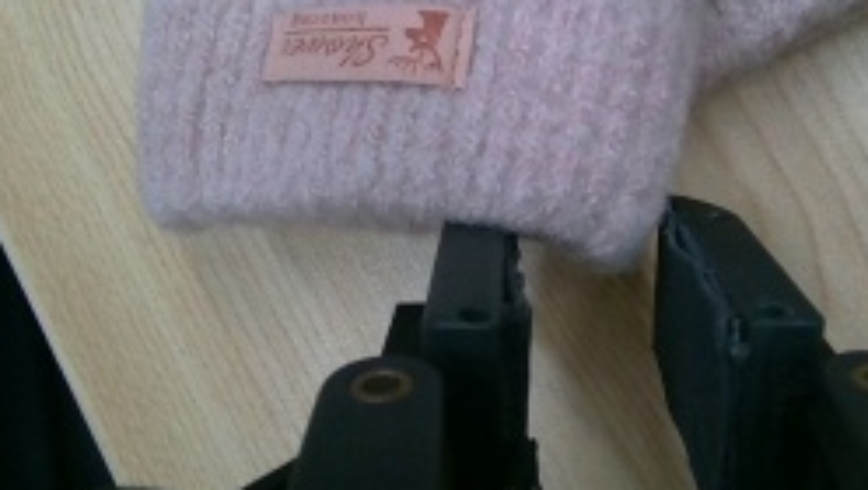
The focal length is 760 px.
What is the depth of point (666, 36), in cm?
9.8
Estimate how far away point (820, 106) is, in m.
0.12
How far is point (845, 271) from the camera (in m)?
0.11
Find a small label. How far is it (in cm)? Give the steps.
Position in the image: (400, 40)
Edge pixels: (368, 80), (370, 3)
Apparent span = √((370 − 368)² + (80 − 3)²) = 77 px
Real span ≈ 1.1 cm
Depth = focal length × real span ÷ apparent span = 760 × 1.1 ÷ 77 = 10.9 cm
